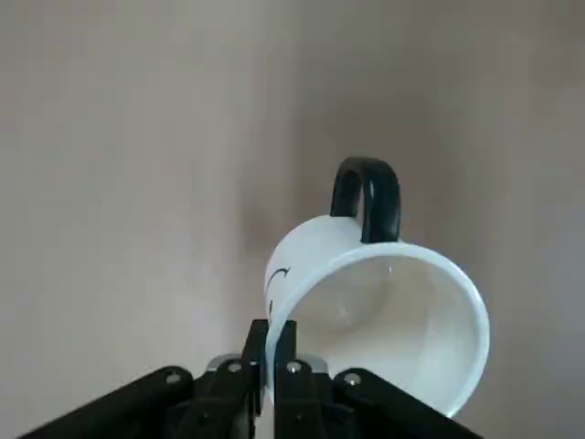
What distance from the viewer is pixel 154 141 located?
293 mm

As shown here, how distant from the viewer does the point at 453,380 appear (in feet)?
0.527

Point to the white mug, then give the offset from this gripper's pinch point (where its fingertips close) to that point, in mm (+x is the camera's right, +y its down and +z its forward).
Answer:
(380, 310), offset (60, 0, 54)

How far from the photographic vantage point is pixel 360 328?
0.696 ft

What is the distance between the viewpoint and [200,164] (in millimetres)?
296

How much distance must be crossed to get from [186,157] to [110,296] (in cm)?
13.5

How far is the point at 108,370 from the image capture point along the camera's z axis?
11.97 inches

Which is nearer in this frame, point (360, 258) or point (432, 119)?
point (360, 258)

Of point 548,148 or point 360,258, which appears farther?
point 548,148

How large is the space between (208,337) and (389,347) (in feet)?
0.557

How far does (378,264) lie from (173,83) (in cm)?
22.1

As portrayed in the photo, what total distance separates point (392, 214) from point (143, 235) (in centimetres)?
23.0

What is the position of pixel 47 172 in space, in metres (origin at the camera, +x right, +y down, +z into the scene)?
(-0.204, -0.043, 0.292)

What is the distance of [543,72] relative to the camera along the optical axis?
0.302 meters

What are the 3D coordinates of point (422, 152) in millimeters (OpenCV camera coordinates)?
(110, -62, 302)

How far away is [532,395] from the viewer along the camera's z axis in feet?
1.052

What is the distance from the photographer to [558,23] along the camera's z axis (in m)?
0.299
